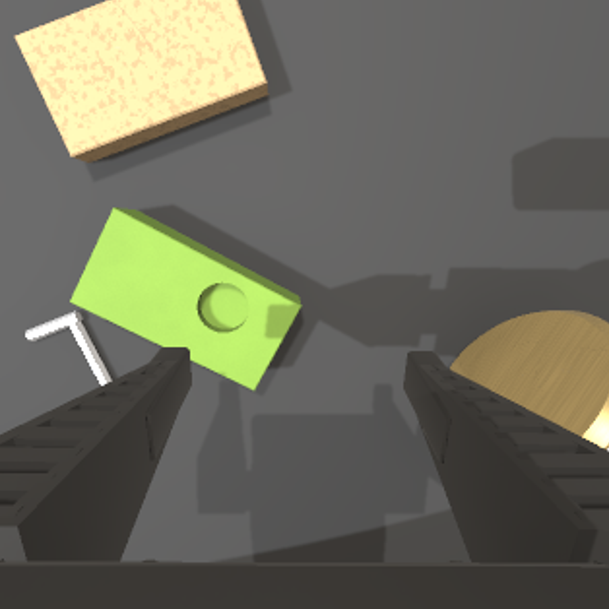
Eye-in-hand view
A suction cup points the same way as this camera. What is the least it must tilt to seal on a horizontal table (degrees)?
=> 12°.
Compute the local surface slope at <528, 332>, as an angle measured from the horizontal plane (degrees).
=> 90°.
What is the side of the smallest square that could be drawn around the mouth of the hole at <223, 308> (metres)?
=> 0.02 metres.
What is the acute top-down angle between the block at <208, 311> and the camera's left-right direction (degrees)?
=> 29°.
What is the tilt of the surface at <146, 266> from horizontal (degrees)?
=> 0°.
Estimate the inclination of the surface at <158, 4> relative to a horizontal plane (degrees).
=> 0°.
